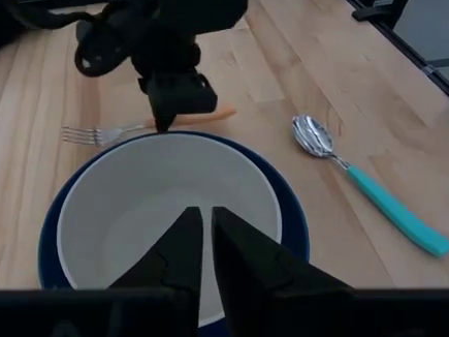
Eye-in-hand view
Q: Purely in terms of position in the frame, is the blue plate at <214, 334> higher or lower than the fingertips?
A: Lower
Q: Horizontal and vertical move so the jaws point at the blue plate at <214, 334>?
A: Right by 0.011 m; down by 0.105 m
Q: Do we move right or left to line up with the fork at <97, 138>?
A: Left
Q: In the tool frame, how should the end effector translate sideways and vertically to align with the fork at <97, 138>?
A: Left by 0.108 m; down by 0.045 m
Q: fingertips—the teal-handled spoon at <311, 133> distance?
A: 0.289 m
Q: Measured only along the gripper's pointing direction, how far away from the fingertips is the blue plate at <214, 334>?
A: 0.057 m
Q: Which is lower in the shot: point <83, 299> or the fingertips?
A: Point <83, 299>
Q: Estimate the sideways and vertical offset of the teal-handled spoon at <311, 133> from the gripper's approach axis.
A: Right by 0.131 m; down by 0.032 m
